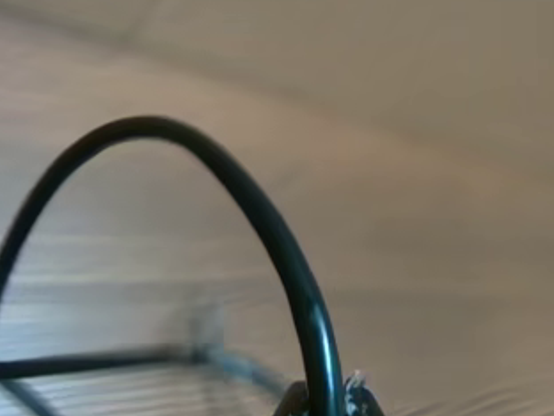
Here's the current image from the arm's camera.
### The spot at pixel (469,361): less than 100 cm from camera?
yes

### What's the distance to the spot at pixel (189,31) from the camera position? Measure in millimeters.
approx. 393 mm

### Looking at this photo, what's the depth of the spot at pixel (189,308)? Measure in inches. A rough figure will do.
approx. 14 in

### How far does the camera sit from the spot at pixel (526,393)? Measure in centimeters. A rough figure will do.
approx. 51 cm

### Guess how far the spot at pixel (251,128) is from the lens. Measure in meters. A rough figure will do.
approx. 0.43 m

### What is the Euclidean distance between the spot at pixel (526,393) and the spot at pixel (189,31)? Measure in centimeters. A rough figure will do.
approx. 43 cm

